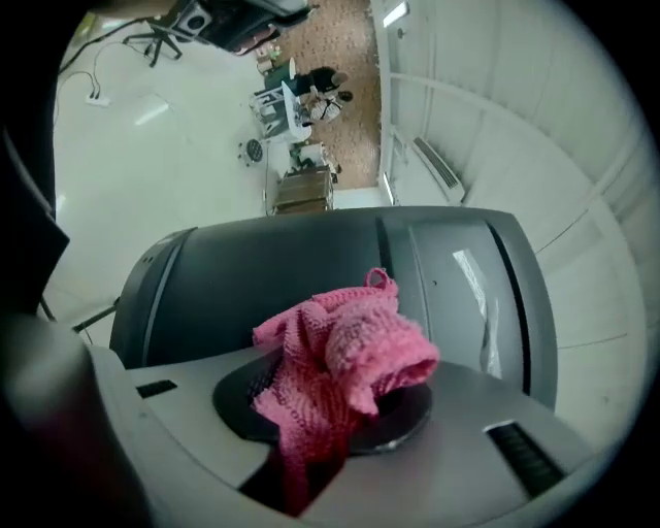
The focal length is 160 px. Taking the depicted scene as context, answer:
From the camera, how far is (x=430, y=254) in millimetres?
125

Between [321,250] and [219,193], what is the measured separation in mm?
1987

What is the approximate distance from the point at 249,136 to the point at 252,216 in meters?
1.289

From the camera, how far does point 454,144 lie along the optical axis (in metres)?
1.407

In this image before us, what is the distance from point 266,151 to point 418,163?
8.634ft

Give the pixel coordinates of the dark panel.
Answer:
[309,268]

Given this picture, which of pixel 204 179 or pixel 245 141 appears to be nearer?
pixel 204 179

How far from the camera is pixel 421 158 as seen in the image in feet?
6.263

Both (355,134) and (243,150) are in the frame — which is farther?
(355,134)

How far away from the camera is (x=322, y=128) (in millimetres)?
3325

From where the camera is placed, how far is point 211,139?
1240mm

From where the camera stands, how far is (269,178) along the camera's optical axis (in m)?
2.518

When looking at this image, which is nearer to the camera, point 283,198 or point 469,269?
point 469,269

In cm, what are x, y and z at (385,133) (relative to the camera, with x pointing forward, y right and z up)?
(313.5, 142.8, 325.5)

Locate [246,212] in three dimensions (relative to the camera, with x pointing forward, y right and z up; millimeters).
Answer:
(1977, -1140, 691)

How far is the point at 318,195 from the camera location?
2382 mm

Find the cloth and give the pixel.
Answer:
[345,356]

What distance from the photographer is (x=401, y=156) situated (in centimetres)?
272.3

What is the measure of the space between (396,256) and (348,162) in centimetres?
501.8
